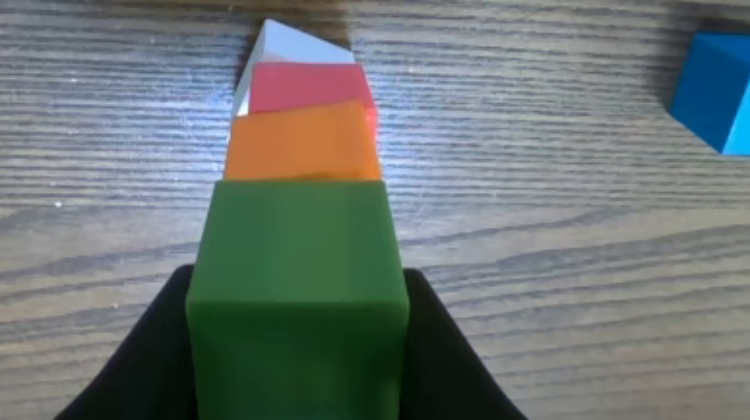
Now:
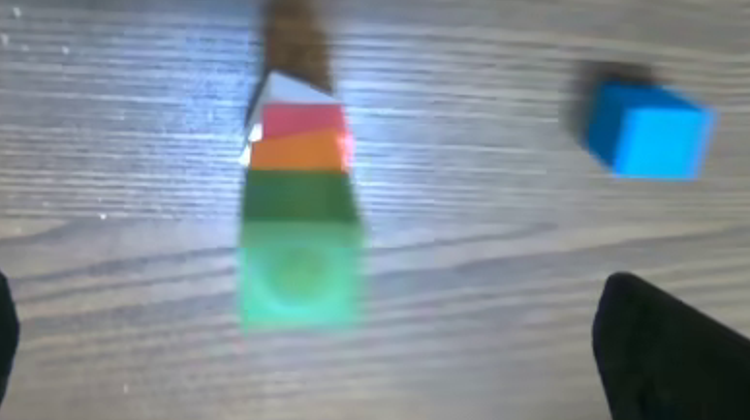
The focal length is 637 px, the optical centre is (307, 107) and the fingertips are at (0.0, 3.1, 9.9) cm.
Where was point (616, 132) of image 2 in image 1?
[713, 98]
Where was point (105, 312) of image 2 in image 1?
[68, 316]
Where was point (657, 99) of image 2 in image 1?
out of view
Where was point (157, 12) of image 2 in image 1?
out of view
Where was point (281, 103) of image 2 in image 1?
[279, 63]
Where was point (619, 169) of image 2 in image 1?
[712, 143]
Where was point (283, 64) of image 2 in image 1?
[282, 9]
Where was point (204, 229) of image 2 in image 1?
[185, 218]
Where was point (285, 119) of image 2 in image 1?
[284, 86]
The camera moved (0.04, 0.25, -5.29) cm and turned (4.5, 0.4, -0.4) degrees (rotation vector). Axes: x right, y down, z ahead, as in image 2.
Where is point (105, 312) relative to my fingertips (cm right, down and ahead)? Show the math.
In image 1: (68, 316)
Lens distortion: small
Corrected for the turn = (68, 316) rotated by (-4.5, -0.4, 0.4) degrees = (54, 372)
Shift in y = 372 - 312 = 60 px
Pixels from centre = 372 - 107 = 265 px
Depth = (focal length * move down - pixels from centre * move ahead) / shift = (637 * 0.25 - 265 * (-5.29)) / 60 = (159.25 - (-1401.85)) / 60 = 1561.1 / 60 = 26.0 cm
Right of the camera = (x - centre x) * depth / focal length = (105 - 307) * 26.0 / 637 = -8.2 cm
Down from the camera = (y - centre y) * depth / focal length = (312 - 107) * 26.0 / 637 = 8.4 cm
Offset = (right, down, depth) - fingertips = (-8.2, 8.4, 26.0) - (0.0, 3.1, 9.9) = (-8.2, 5.3, 16.1) cm
If I closed now, would that point be between the fingertips? no
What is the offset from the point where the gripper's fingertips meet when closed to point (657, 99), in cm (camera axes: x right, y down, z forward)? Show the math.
In image 1: out of view, so can't triangulate
Estimated depth ≈ 21.8 cm
Right of the camera = (x - centre x) * depth / focal length = (657 - 307) * 21.8 / 637 = 12.0 cm
Down from the camera = (y - centre y) * depth / focal length = (99 - 107) * 21.8 / 637 = -0.3 cm
Offset = (right, down, depth) - fingertips = (12.0, -0.3, 21.8) - (0.0, 3.1, 9.9) = (12.0, -3.4, 11.9) cm
If I closed now, would that point be between the fingertips? no
